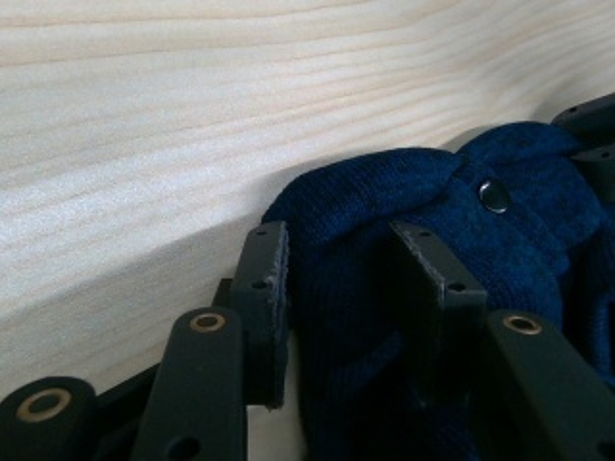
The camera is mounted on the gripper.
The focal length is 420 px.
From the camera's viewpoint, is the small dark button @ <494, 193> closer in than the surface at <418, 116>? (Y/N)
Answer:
Y
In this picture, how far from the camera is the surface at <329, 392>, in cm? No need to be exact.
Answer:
9 cm
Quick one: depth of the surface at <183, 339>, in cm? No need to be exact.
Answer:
6 cm
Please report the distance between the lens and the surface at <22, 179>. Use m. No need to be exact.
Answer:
0.09 m
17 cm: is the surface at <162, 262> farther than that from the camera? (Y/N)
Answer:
N
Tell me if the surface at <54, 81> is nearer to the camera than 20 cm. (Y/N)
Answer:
Y
